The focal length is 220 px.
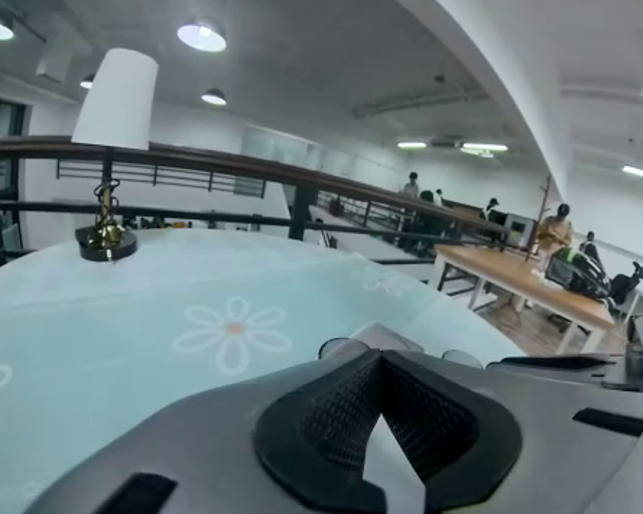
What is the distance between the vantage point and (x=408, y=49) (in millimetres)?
2359

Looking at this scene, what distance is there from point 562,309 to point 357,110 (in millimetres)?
6194

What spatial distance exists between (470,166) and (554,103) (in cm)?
315.4

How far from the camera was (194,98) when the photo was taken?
13.225 ft

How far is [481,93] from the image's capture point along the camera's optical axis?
2500 millimetres

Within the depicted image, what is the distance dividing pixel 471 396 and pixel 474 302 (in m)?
2.14

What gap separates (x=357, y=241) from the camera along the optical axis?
4.40 m

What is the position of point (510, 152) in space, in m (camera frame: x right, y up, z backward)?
(4.401, 2.550, -3.642)

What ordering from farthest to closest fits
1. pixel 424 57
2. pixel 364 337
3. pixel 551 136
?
pixel 424 57 > pixel 551 136 > pixel 364 337

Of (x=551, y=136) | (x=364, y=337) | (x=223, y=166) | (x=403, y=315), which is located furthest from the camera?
(x=551, y=136)

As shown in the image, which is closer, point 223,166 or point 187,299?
point 187,299

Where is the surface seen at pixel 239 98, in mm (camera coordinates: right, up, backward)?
(-2015, 3462, -4296)

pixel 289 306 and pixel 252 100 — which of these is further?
pixel 252 100

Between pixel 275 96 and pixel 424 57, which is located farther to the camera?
pixel 275 96

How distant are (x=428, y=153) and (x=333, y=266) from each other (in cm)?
654.8

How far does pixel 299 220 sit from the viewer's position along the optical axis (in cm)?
94.4

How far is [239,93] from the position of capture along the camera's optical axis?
4.19 m

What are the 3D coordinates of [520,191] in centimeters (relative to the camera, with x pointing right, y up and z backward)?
(458.3, 154.7, -364.2)

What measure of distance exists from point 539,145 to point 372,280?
9.589 feet

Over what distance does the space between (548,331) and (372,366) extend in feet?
10.05

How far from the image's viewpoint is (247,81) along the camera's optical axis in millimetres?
4064

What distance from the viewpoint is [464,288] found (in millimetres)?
1977

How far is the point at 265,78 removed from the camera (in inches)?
161.82
